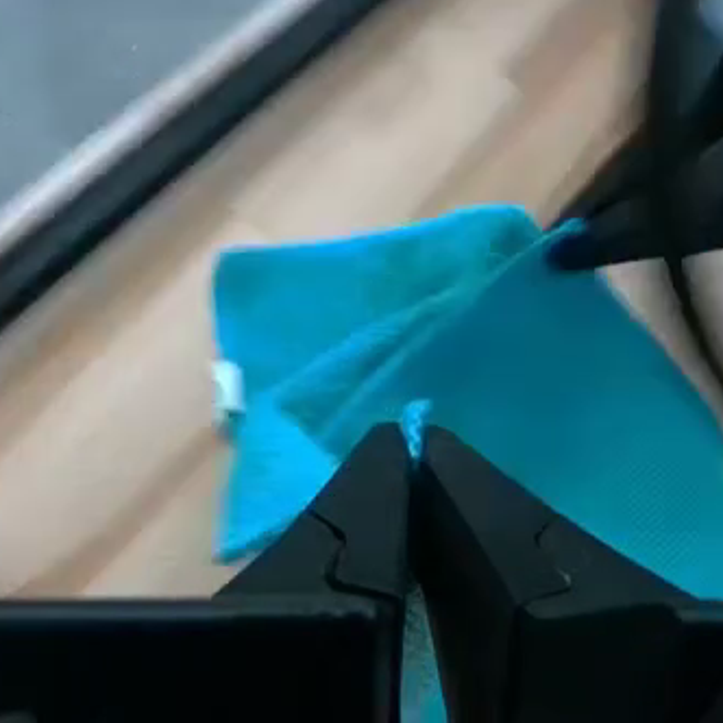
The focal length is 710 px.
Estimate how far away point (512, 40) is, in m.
0.358
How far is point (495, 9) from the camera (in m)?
0.367
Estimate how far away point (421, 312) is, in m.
0.276
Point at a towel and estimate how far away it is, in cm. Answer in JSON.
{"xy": [421, 316], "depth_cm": 27.6}
